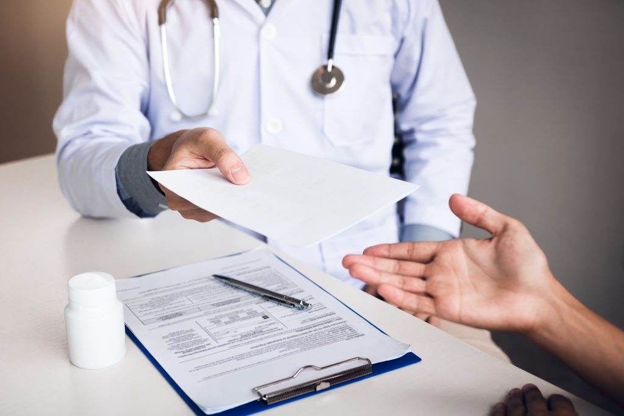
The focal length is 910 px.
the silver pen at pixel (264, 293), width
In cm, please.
0.9cm
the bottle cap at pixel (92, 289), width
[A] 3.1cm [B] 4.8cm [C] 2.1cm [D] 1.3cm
B
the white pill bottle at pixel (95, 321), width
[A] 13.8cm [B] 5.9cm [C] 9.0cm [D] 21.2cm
B
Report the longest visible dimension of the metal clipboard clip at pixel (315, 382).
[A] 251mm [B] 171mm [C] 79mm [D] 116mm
D
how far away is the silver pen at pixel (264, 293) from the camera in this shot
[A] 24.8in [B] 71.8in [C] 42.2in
C
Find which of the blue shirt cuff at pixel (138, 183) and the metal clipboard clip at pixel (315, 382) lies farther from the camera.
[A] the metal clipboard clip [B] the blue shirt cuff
B
